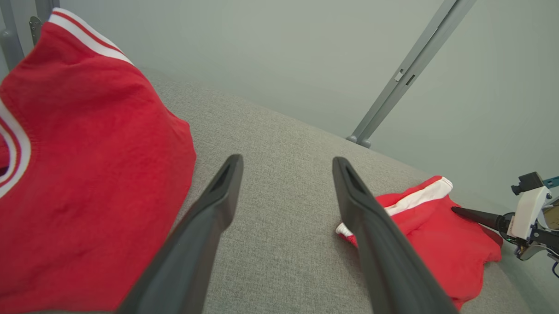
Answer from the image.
- the spot at pixel (346,113) depth (from camera): 0.725 m.
- the spot at pixel (222,107) depth (from camera): 0.335 m.
- the grey metal post at (410,71) depth (from camera): 0.616 m.
- the spot at pixel (439,68) depth (from camera): 0.601 m.
- the spot at pixel (303,196) depth (from camera): 0.262 m.
- the spot at pixel (242,245) depth (from camera): 0.195 m.
- the spot at pixel (459,148) compared to the spot at pixel (38,11), nearer: The spot at pixel (38,11).
- est. distance the spot at pixel (346,113) to the grey metal post at (410,71): 0.210 m.
